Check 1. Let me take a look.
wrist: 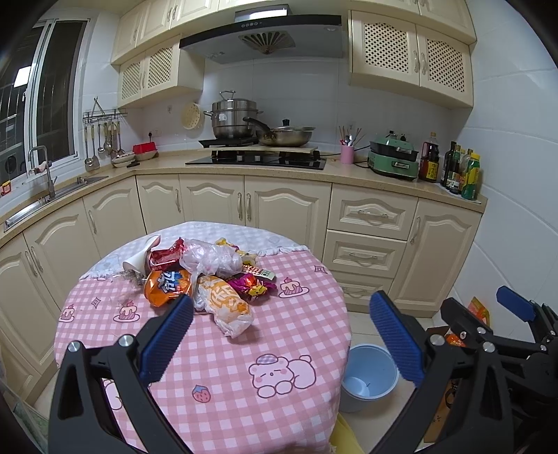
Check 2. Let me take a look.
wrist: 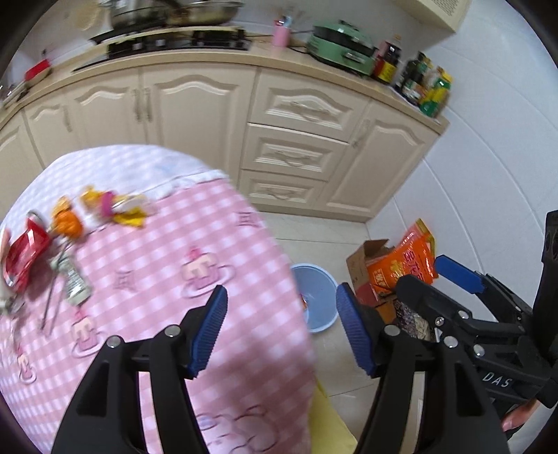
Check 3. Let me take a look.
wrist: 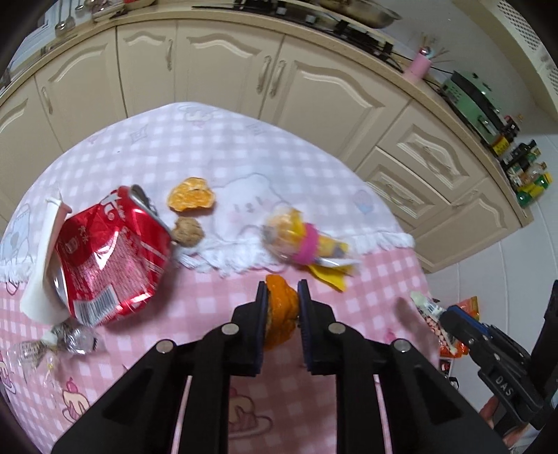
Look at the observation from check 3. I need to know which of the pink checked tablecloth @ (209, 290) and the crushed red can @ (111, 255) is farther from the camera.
The pink checked tablecloth is further away.
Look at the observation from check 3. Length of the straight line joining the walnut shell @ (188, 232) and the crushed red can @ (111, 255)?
0.062 m
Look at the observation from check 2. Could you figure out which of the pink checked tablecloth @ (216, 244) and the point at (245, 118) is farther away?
The point at (245, 118) is further.
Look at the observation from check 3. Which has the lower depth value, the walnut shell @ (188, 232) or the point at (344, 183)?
Closer: the walnut shell @ (188, 232)
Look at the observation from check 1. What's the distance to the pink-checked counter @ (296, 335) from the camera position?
I'd say 0.281 m.
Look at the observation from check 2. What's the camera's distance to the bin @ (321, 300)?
Close to 0.828 m.
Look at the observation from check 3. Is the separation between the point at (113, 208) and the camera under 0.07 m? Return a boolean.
False
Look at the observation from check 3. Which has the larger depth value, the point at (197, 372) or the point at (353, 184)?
The point at (353, 184).
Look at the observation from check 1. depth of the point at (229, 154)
Approximately 1.153 m.
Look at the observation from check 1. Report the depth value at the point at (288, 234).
Around 1.054 m.
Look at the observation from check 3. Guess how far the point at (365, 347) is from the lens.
I'd estimate 0.062 m.
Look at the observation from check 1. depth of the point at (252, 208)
The point at (252, 208) sits about 1.040 m away.
